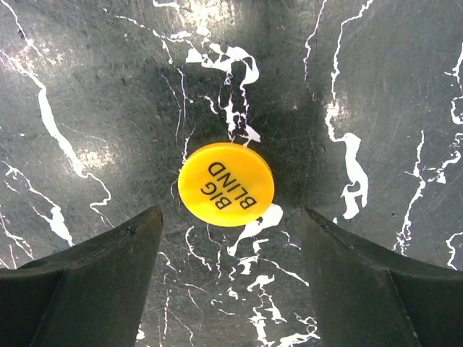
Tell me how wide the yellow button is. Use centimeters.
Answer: 4.9 cm
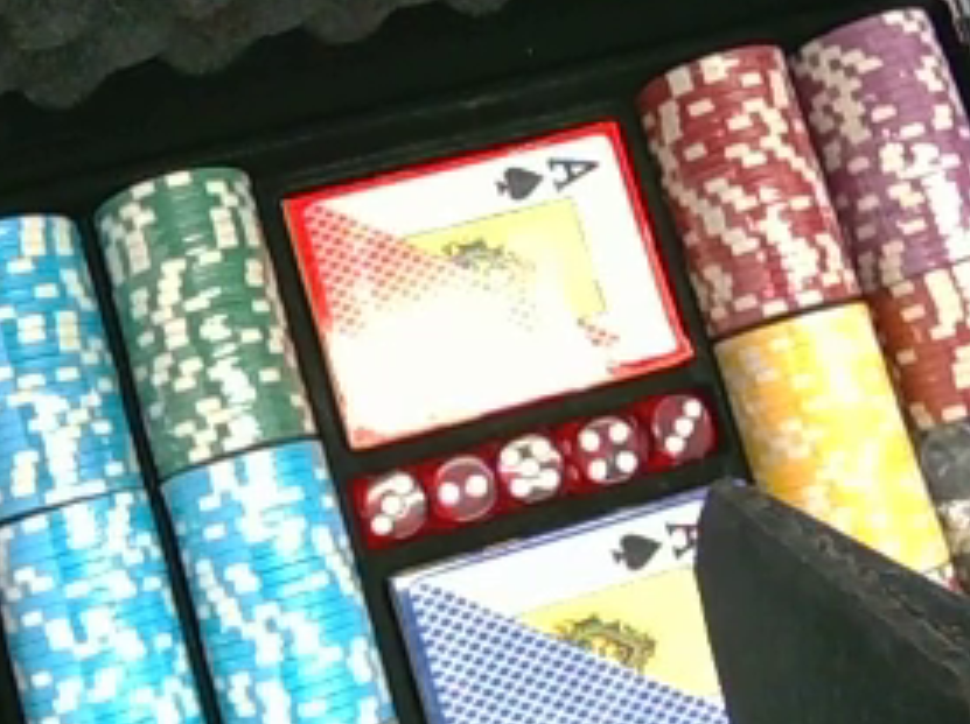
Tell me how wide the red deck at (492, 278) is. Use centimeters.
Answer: 8.9 cm
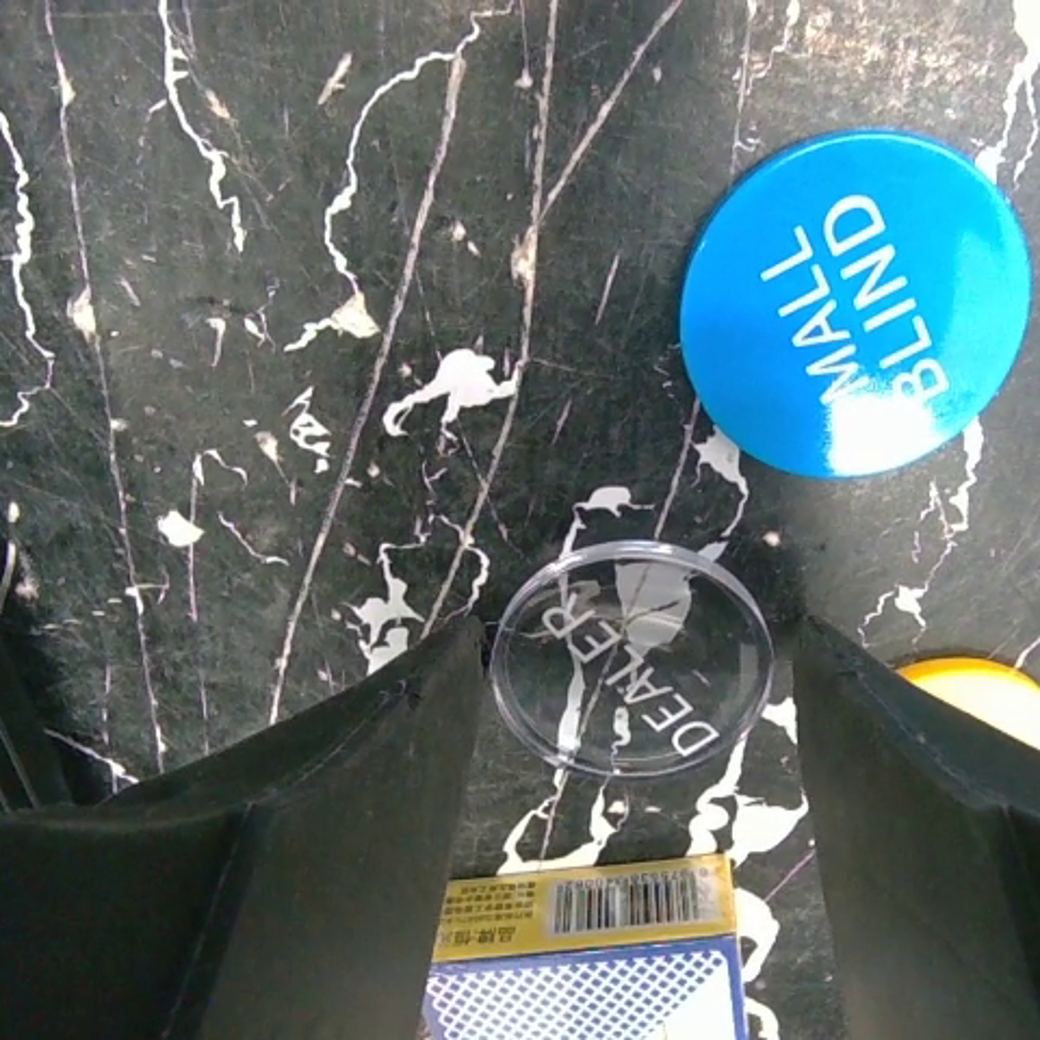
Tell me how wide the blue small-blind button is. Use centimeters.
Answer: 5.0 cm
